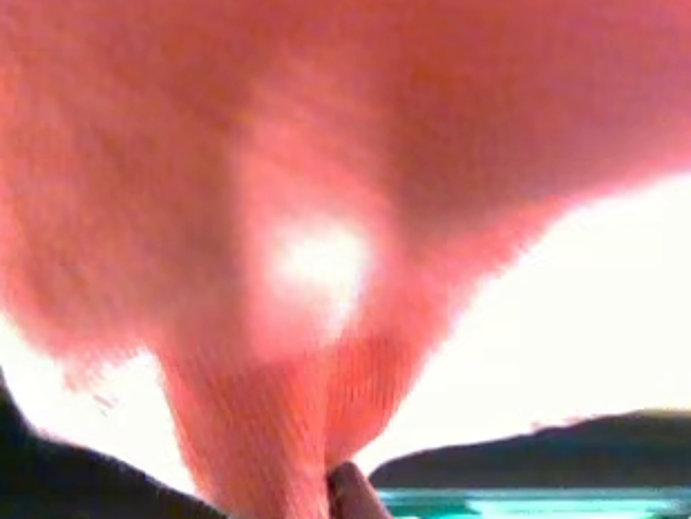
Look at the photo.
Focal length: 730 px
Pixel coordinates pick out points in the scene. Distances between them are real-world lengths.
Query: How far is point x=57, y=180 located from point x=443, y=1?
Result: 4.6 cm
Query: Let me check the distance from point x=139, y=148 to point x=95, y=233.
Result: 1.5 cm
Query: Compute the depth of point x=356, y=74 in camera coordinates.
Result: 7.1 cm
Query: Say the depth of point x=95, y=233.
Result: 8.5 cm
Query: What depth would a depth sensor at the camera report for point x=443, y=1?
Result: 6.4 cm
